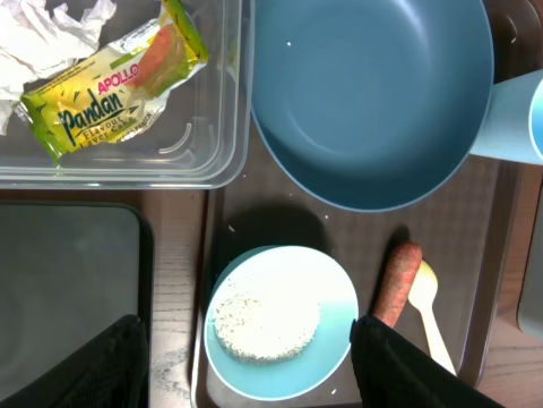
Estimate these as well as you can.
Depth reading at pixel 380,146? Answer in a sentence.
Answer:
That's 32.6 cm.
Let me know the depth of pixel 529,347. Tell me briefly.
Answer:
42.9 cm.
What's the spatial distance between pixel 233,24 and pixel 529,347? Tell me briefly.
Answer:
46.7 cm or so.
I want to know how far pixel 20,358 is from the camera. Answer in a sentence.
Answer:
The camera is 25.9 cm from pixel 20,358.
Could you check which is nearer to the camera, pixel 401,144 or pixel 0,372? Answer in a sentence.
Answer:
Pixel 0,372 is closer to the camera.
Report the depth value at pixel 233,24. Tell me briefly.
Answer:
Somewhere near 18.8 cm.
